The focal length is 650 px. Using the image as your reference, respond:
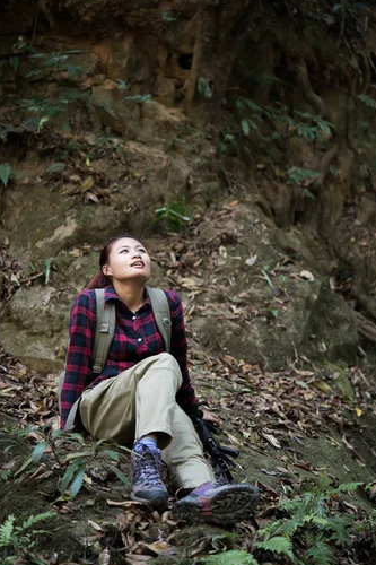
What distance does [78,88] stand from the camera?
8.12 metres

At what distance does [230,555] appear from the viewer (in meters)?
2.87

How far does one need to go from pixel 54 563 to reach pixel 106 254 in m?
2.11

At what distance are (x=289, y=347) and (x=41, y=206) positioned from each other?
127 inches

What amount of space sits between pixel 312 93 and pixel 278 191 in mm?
1835

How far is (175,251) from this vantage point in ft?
25.1

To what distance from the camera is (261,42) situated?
943 centimetres

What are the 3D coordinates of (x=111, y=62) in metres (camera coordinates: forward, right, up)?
(8.30, -0.99, 2.83)

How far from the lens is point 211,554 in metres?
3.06

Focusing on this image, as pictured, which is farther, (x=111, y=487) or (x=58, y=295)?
(x=58, y=295)

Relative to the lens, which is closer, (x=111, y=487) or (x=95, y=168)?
(x=111, y=487)

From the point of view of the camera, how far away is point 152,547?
3.12 metres

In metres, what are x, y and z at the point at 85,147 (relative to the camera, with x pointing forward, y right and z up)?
(7.74, -1.23, 1.62)

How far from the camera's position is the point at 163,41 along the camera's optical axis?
27.9 ft

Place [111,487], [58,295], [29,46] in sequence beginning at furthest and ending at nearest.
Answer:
1. [29,46]
2. [58,295]
3. [111,487]

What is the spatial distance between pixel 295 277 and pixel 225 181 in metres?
1.75

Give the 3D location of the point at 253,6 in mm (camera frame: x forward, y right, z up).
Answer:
(8113, 832, 3512)

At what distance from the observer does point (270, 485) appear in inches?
171

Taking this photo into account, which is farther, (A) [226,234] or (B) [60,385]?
(A) [226,234]

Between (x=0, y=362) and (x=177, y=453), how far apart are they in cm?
288

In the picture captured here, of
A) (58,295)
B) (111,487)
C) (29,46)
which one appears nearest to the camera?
(111,487)

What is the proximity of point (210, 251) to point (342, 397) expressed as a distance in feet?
7.39

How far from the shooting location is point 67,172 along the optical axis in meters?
7.49
